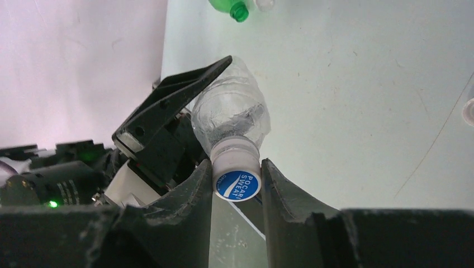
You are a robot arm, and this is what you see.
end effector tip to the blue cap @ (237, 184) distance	1.7 cm
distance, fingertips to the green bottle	35.1 cm
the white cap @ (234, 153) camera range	13.9 cm
